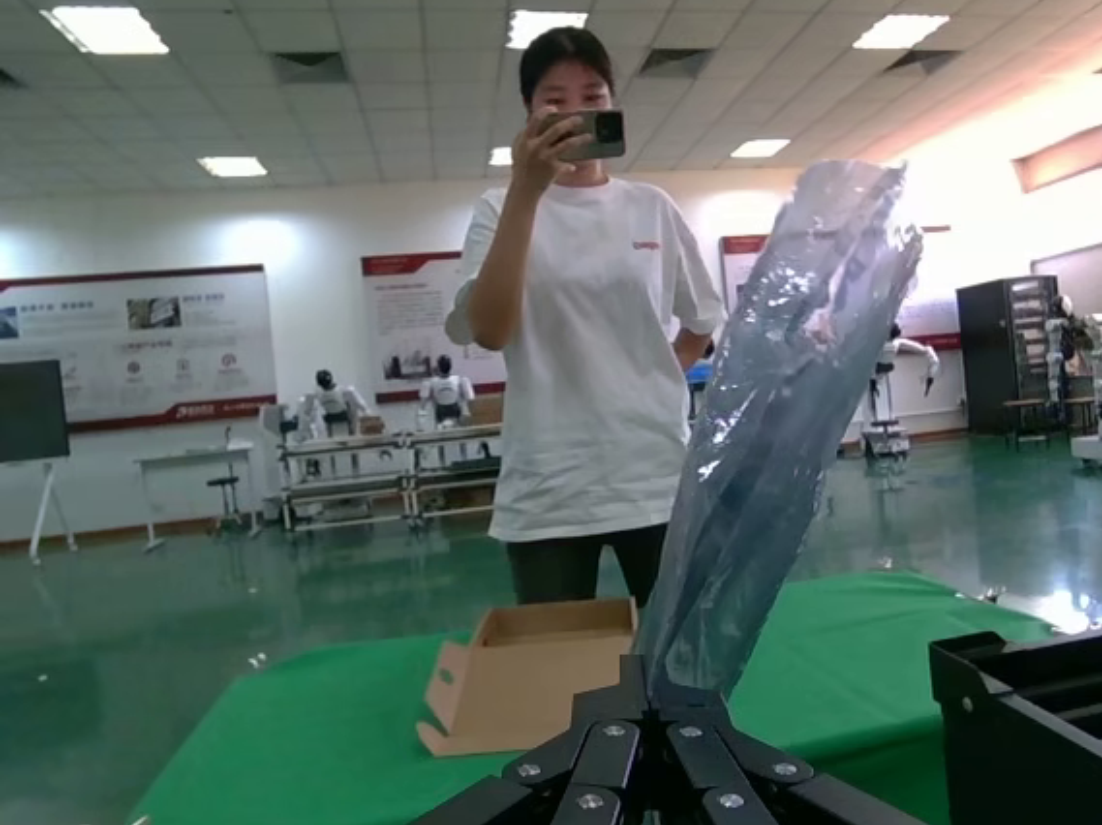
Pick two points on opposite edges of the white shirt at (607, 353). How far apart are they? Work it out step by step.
True size ≈ 68.0 cm
Edges: (565, 535), (648, 184)
Size in the image = √((648 − 565)² + (535 − 184)²) = 361 px
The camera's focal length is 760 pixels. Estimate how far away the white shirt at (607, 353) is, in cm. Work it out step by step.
Distance = focal length × true size / size in the image = 760 × 68.0 / 361 = 143.2 cm
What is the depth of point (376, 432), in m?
7.219
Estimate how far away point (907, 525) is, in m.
5.170
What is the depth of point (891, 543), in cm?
474.9
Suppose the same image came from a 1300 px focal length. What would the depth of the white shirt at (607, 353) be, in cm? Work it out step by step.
Distance = focal length × true size / size in the image = 1300 × 68.0 / 361 = 244.9 cm
